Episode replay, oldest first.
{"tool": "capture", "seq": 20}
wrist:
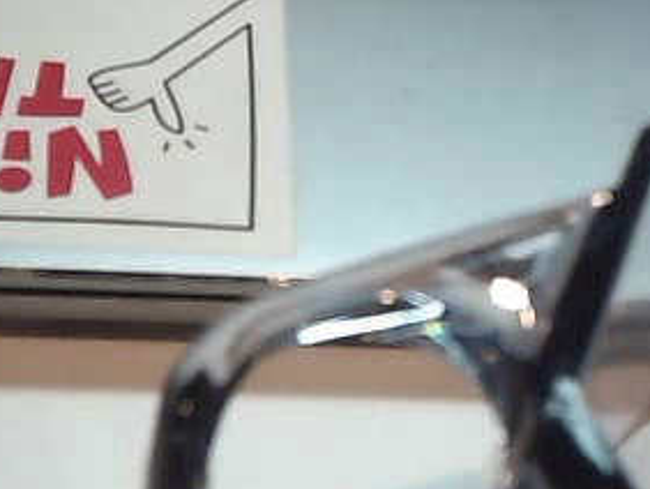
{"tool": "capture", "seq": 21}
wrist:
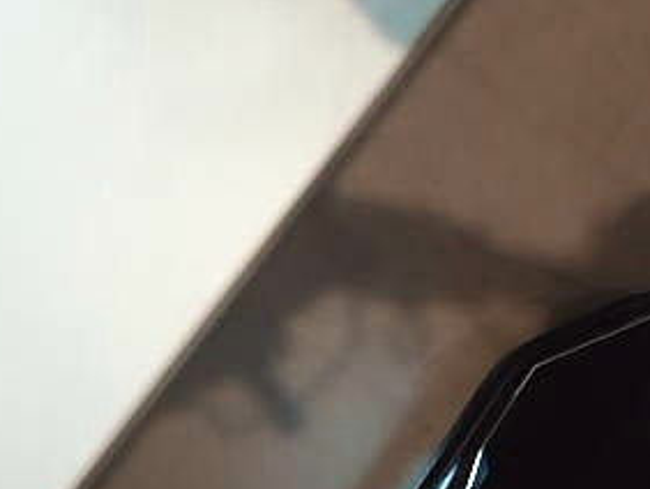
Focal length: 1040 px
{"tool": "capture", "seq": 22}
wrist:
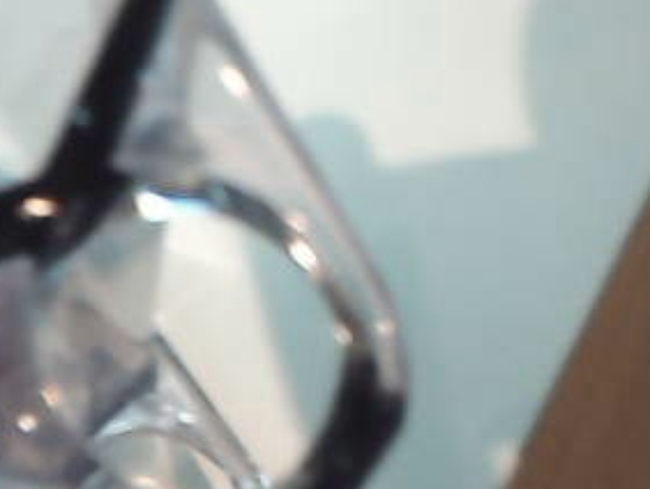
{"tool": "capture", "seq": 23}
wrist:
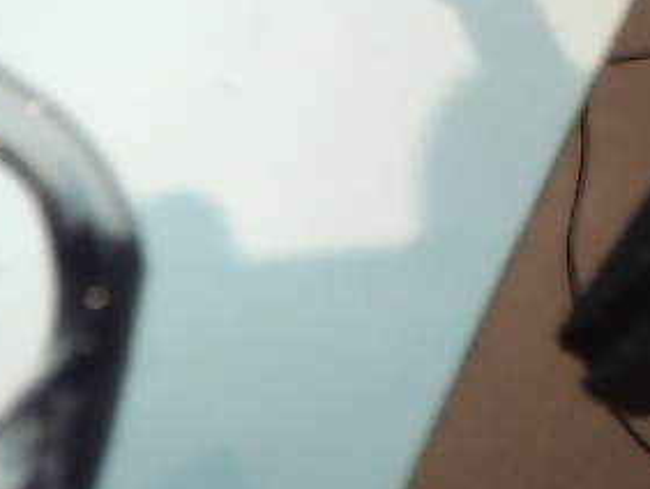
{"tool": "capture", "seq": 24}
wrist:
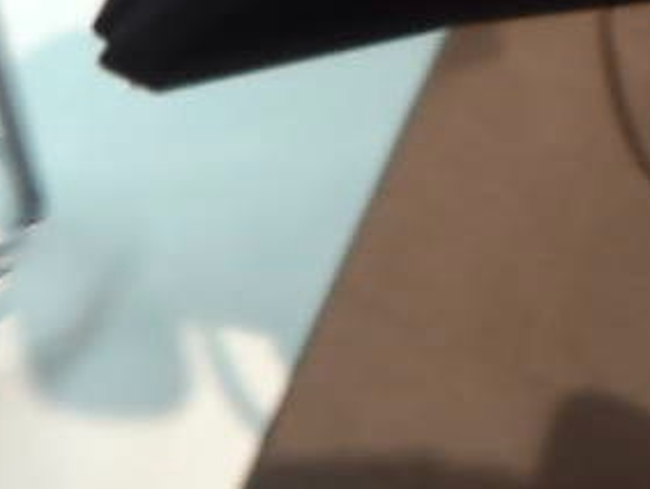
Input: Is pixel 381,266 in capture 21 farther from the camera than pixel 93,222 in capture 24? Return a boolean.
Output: true
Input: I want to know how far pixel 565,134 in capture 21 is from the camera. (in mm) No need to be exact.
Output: 981 millimeters
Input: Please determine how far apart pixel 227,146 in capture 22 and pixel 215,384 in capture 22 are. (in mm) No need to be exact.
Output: 45 millimeters
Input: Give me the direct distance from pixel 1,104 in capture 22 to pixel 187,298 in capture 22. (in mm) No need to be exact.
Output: 50 millimeters
